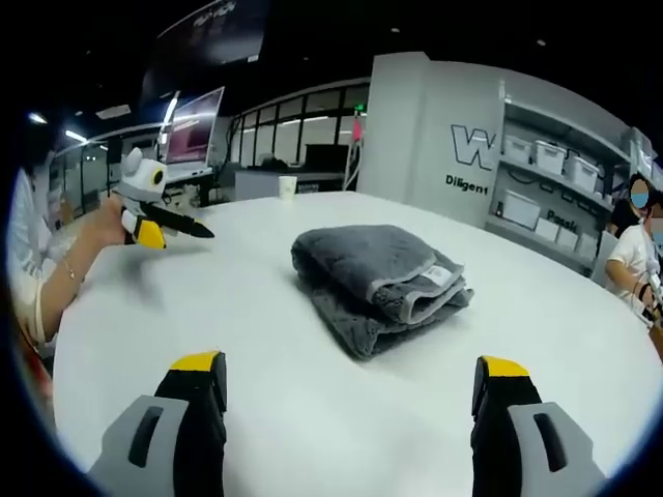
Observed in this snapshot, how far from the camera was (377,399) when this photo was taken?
0.15 metres

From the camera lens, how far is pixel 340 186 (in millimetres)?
2731

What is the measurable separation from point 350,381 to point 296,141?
470.1 cm

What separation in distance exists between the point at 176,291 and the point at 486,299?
46.4 centimetres

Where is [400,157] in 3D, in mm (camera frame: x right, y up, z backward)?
(663, 1166, -2302)

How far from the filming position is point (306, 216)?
591 mm

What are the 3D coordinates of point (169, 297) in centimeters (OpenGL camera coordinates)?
(-22.6, -5.2, -21.5)

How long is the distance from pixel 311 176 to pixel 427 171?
1369mm

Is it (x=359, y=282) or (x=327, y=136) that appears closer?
(x=359, y=282)

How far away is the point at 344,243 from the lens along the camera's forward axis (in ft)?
0.78

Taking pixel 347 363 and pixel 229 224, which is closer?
pixel 347 363

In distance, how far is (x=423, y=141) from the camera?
7.336ft

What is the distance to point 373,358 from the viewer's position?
190mm

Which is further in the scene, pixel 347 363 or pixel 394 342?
pixel 394 342

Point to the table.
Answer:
(580, 330)

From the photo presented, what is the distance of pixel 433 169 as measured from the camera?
2.28m

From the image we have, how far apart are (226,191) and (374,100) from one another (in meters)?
3.50

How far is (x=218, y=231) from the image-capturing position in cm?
43.5
